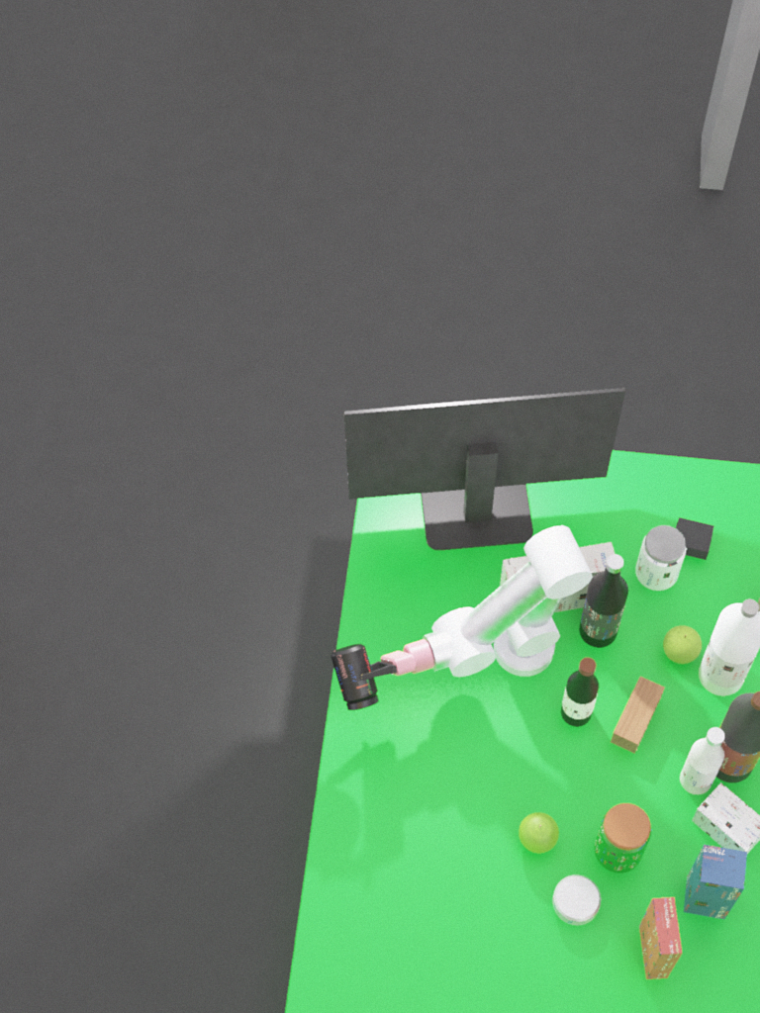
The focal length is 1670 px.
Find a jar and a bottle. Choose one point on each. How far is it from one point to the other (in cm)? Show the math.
Jar: at (622, 838), depth ≈ 295.1 cm
Bottle: at (703, 763), depth ≈ 301.4 cm
Gap across the image ≈ 19.7 cm
Depth gap = 301.4 − 295.1 = 6.3 cm
Straight-line distance = √(gap across the image² + depth gap²) = √(19.7² + 6.3²) = 20.7 cm
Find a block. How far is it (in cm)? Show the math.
Pixel: (637, 714)
Edges: (621, 747), (652, 682)
Size in the image = √((652 − 621)² + (747 − 682)²) = 72 px
True size ≈ 13.9 cm
Depth = focal length × true size / size in the image = 1670 × 13.9 / 72 = 322.4 cm
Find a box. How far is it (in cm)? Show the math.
Pixel: (696, 537)
Edges: (688, 555), (696, 521)
Size in the image = √((696 − 688)² + (555 − 521)²) = 35 px
True size ≈ 7.2 cm
Depth = focal length × true size / size in the image = 1670 × 7.2 / 35 = 343.5 cm
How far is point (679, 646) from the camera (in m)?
3.219
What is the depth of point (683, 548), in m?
3.245
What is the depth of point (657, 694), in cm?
318.6
